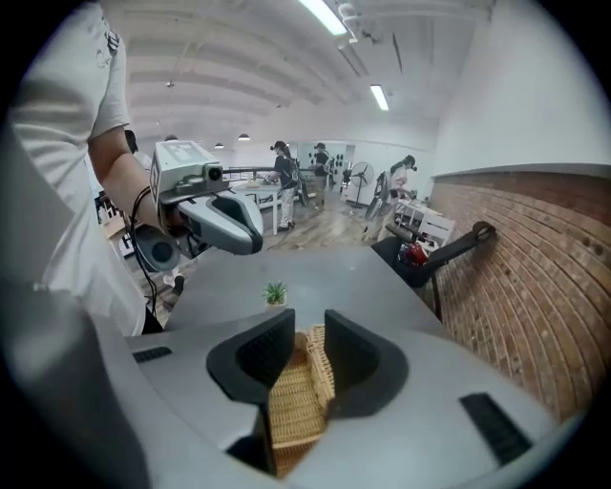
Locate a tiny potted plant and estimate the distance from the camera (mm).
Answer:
(276, 294), 347 mm

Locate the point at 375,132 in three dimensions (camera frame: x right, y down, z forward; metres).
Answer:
(2.044, -3.328, 3.624)

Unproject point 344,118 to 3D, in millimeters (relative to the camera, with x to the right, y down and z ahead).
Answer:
(1120, -3935, 3815)

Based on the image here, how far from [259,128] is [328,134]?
2.36 m

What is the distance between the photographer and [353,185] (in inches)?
180.26

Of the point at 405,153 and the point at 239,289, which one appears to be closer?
the point at 239,289

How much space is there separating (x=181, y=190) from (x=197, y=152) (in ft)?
0.22

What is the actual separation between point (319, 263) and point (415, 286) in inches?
43.89

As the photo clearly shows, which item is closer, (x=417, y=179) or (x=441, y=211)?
(x=441, y=211)

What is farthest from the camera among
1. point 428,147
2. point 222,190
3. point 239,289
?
point 428,147

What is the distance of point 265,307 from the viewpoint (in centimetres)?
37.7

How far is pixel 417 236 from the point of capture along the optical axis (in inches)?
51.83

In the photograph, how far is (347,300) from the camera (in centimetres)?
42.2

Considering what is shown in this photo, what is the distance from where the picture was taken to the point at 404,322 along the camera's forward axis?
0.34 m

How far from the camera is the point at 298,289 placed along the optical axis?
0.45 m

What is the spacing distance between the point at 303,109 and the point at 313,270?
18.191ft

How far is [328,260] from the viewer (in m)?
0.61

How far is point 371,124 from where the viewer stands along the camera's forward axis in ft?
11.71
